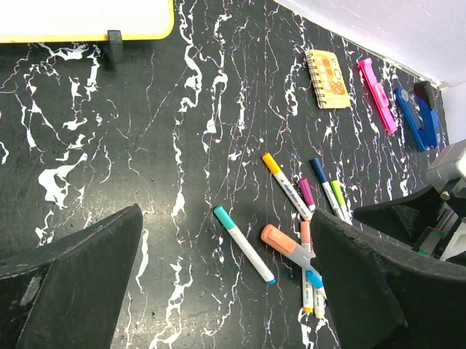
Q1. The teal pen: still ahead of the fingertips after they advance 100 mm in the direction they face?
A1. no

Q2. Compared with the jaws, is the teal pen on the left or the right?
A2. right

